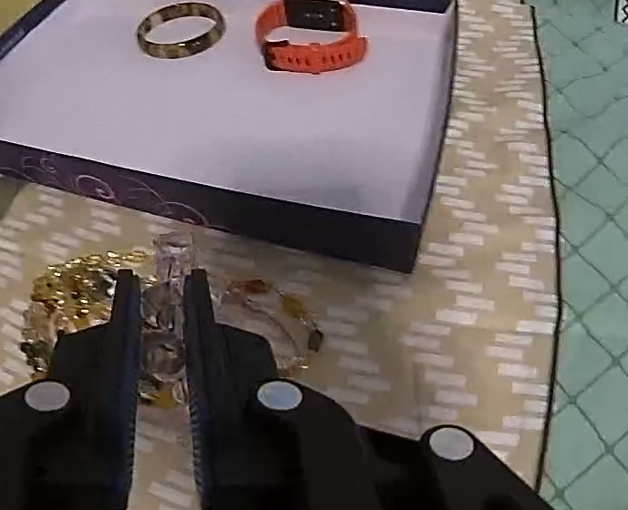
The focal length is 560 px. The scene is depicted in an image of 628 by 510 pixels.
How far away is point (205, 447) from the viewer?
7.8 centimetres

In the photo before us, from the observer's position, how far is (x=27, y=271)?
242 mm

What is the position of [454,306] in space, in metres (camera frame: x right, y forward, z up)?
(0.058, 0.226, -0.022)

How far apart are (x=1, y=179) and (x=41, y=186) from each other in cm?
2.9

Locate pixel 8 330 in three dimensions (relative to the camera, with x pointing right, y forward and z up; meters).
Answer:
(-0.133, 0.223, -0.038)

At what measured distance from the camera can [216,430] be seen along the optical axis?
81 mm

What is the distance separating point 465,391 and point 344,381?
4.6cm

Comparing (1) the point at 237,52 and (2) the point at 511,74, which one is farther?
(1) the point at 237,52

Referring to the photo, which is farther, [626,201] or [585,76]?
[585,76]

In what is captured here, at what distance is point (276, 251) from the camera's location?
0.246 metres

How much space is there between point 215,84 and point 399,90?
109 mm

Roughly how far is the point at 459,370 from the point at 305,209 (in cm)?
8.9

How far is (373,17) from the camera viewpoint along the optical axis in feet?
1.100

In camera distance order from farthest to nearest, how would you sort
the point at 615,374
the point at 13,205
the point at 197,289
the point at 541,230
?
the point at 13,205
the point at 541,230
the point at 615,374
the point at 197,289

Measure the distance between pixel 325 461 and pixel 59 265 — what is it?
211mm

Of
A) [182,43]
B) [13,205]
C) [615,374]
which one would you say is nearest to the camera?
[615,374]

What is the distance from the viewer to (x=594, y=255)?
23.5 cm

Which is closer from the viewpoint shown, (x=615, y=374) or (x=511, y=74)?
(x=615, y=374)

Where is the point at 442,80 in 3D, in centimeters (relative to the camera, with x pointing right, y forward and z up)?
(7.7, 30.4, 9.4)

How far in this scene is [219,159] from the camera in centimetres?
28.0

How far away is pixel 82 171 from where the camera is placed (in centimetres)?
25.0

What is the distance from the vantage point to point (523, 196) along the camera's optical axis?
25.9 centimetres

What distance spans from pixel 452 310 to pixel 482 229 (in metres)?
0.045
